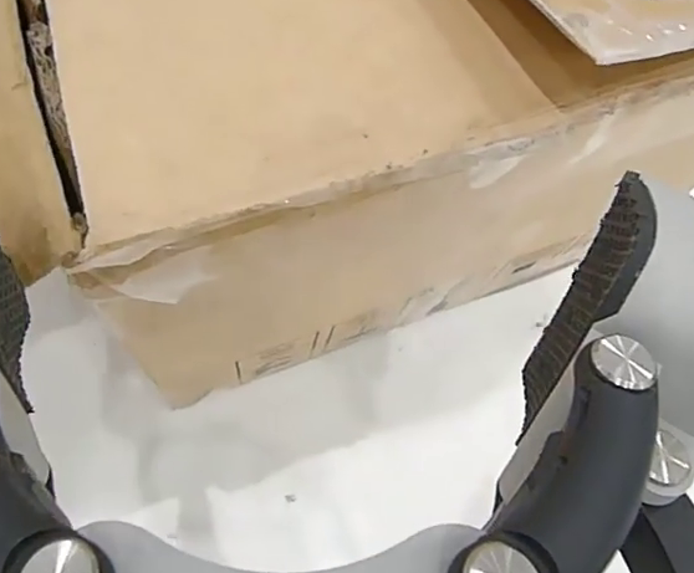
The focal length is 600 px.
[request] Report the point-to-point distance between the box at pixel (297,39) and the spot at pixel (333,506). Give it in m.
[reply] The direct distance between the box at pixel (297,39) and the spot at pixel (333,506) works out to 0.190 m.
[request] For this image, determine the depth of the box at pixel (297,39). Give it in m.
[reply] The range from the camera to the box at pixel (297,39) is 0.151 m.
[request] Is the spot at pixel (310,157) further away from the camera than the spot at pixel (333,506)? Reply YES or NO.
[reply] NO
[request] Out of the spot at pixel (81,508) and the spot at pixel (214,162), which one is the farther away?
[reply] Of the spot at pixel (81,508) and the spot at pixel (214,162), the more remote from the camera is the spot at pixel (81,508).
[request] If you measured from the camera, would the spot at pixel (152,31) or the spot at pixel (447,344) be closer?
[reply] When the spot at pixel (152,31) and the spot at pixel (447,344) are compared by distance to the camera, the closer is the spot at pixel (152,31).
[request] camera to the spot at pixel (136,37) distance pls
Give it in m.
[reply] The spot at pixel (136,37) is at a depth of 0.146 m.
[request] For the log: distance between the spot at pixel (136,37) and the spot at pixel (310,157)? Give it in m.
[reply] The distance separating the spot at pixel (136,37) and the spot at pixel (310,157) is roughly 0.059 m.
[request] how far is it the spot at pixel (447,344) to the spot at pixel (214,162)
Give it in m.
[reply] Measured point to point, the spot at pixel (447,344) and the spot at pixel (214,162) are 0.181 m apart.
